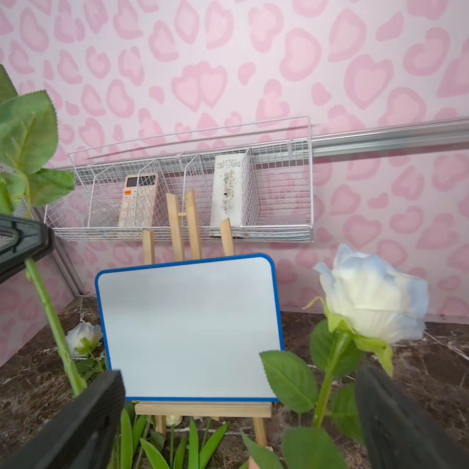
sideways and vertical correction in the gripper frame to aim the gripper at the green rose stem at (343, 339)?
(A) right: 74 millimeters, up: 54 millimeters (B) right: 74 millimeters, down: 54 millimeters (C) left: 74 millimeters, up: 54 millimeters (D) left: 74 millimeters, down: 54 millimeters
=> (B) right: 74 millimeters, down: 54 millimeters
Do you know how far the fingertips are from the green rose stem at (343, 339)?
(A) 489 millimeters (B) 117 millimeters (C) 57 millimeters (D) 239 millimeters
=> (B) 117 millimeters
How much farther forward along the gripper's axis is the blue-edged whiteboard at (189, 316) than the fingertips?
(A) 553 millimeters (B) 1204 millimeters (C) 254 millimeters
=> (C) 254 millimeters
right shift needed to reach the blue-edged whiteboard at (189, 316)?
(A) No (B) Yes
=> (A) No
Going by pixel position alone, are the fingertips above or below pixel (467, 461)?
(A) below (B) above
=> (B) above
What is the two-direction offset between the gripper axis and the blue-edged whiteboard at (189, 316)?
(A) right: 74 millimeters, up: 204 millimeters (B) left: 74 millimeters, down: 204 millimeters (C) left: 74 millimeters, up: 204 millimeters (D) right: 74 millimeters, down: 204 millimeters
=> (B) left: 74 millimeters, down: 204 millimeters
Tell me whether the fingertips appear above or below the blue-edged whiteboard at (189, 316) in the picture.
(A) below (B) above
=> (A) below
